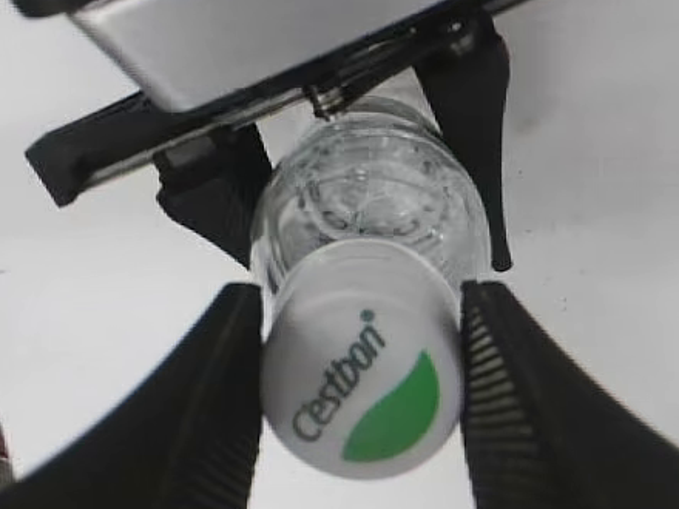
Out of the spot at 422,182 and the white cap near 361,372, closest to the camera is the white cap near 361,372.
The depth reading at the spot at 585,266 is 0.29 metres.
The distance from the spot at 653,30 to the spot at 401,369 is 0.21 metres.
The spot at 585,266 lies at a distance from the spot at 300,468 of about 0.14 metres.
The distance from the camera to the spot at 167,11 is 0.11 metres.
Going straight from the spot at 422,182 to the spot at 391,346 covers 0.07 metres.
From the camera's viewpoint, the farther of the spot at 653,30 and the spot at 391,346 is the spot at 653,30.
